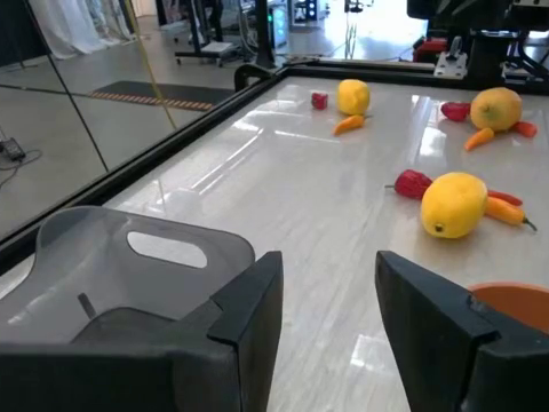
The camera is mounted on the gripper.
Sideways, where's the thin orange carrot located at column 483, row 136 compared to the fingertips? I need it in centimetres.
22.1 to the right
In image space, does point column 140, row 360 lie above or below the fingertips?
below
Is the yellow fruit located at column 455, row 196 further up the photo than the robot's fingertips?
yes
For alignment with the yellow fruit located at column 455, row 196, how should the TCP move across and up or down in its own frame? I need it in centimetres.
11.6 to the right / 3.5 down
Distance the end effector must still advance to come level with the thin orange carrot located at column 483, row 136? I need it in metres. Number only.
0.369
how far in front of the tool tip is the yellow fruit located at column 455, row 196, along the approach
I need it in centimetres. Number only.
18.5
